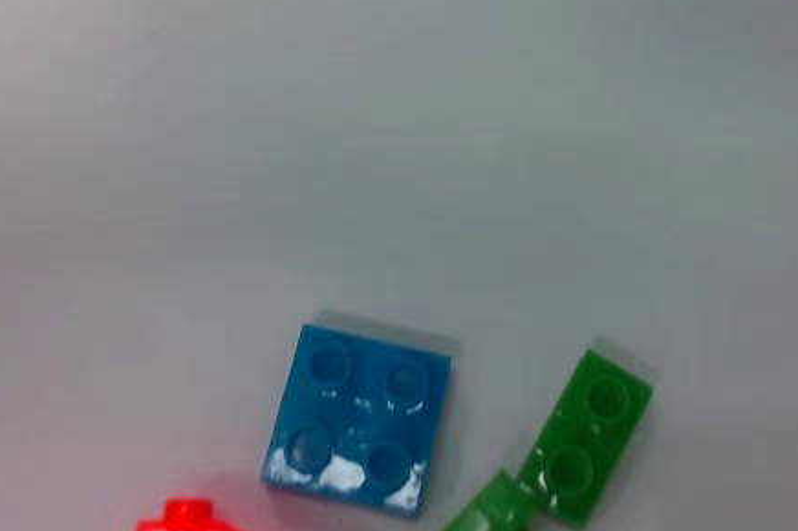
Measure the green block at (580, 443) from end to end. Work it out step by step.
True span ~ 3.1 cm
Opposite edges: (546, 511), (620, 368)
Apparent span = sqrt((620 - 546)**2 + (511 - 368)**2) = 161 px
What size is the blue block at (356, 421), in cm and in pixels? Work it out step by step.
True span ~ 3.0 cm
Opposite edges: (339, 499), (375, 342)
Apparent span = sqrt((375 - 339)**2 + (499 - 342)**2) = 161 px
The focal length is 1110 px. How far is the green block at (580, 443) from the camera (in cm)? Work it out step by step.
Distance = focal length * true span / apparent span = 1110 * 3.1 / 161 = 21.4 cm
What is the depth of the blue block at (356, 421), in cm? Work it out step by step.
Distance = focal length * true span / apparent span = 1110 * 3.0 / 161 = 20.7 cm
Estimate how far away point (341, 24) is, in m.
0.263
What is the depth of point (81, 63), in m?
0.257
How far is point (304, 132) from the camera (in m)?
0.252
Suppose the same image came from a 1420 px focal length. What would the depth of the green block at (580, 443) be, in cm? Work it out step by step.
Distance = focal length * true span / apparent span = 1420 * 3.1 / 161 = 27.3 cm
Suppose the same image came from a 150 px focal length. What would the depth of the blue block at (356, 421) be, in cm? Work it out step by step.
Distance = focal length * true span / apparent span = 150 * 3.0 / 161 = 2.8 cm
